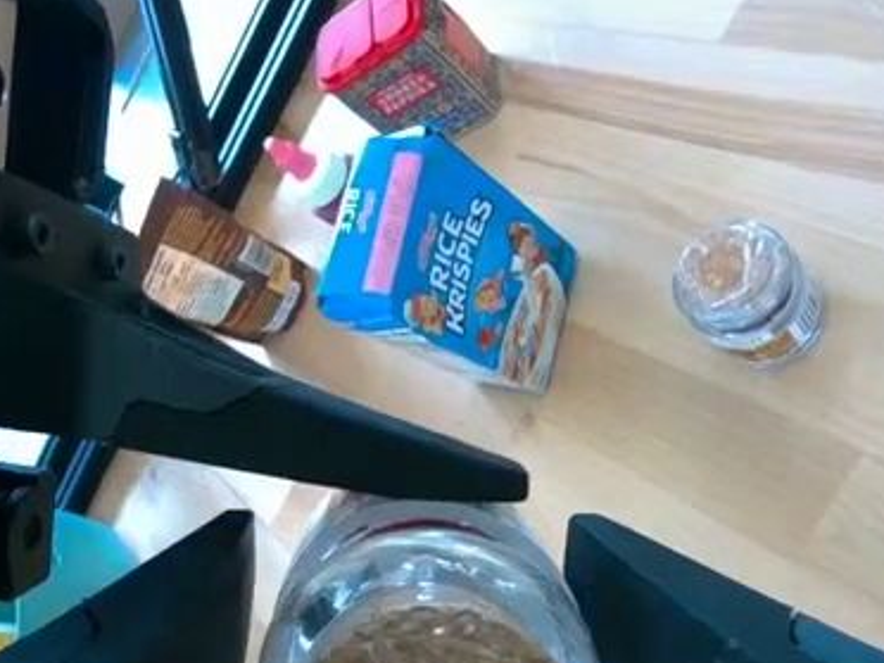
For alignment with the small jar seen at (749, 300), is a left correction of the hand required?
Options: No | Yes
No

How far past the fingertips, in the pointing direction, is the small jar seen at (749, 300)?
Options: 3 cm | 16 cm | 7 cm
16 cm

